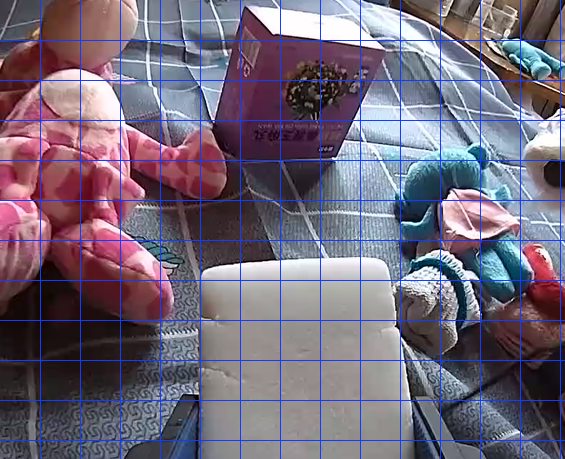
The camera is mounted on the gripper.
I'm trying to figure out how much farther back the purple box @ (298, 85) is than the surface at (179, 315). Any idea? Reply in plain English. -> The purple box @ (298, 85) is 8.7 cm farther back.
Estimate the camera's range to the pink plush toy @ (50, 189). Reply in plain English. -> Looks like 19.4 cm.
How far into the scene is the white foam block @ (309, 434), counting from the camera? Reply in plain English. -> The white foam block @ (309, 434) sits about 10.0 cm away.
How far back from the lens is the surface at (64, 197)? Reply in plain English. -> About 20.0 cm.
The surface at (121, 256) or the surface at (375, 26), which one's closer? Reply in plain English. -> It's the surface at (121, 256).
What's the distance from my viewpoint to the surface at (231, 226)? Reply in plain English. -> Its depth is about 29.4 cm.
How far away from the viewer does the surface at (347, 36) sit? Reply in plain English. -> The surface at (347, 36) sits about 31.7 cm away.
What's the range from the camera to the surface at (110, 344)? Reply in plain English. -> I'd estimate 20.9 cm.
